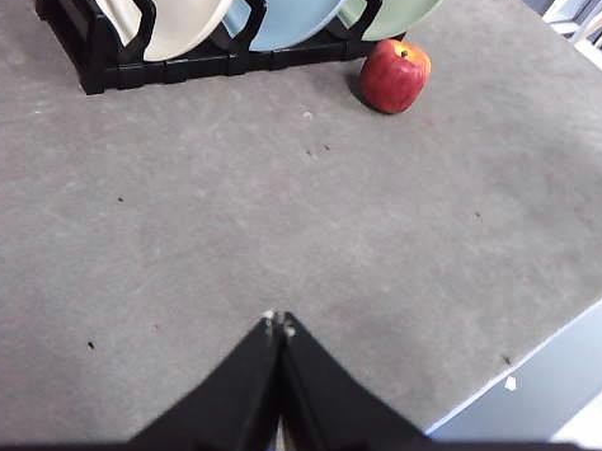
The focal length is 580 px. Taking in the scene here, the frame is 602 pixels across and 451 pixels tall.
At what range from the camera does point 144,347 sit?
14.49 inches

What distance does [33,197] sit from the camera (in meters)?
0.405

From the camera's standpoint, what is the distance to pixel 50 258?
0.381 m

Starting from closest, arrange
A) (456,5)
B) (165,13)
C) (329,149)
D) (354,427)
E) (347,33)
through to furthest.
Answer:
(354,427), (165,13), (329,149), (347,33), (456,5)

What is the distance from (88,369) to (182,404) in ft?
0.937

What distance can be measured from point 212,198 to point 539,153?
0.436 m

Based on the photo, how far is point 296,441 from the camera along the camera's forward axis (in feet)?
0.331

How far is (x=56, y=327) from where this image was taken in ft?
1.163

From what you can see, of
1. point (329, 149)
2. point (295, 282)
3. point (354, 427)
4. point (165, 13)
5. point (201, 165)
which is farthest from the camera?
point (329, 149)

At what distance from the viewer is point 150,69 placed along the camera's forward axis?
0.512 meters

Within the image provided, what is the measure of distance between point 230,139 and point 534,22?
690 mm

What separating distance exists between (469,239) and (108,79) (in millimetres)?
361

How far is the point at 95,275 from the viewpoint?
0.386 m

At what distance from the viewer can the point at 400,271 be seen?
49.6 centimetres

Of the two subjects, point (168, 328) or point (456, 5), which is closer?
point (168, 328)

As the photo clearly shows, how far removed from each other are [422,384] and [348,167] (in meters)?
0.219

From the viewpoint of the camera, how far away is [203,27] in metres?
0.468

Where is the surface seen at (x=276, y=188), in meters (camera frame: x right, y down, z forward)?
(-0.022, -0.032, 0.503)

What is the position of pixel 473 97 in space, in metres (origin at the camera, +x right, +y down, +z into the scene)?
(0.216, -0.162, 0.735)

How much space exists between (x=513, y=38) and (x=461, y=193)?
0.427m

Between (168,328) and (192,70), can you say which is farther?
(192,70)

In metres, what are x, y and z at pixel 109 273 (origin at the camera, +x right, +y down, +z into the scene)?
(-0.131, 0.033, 0.391)

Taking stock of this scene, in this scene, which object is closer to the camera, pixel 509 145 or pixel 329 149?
pixel 329 149
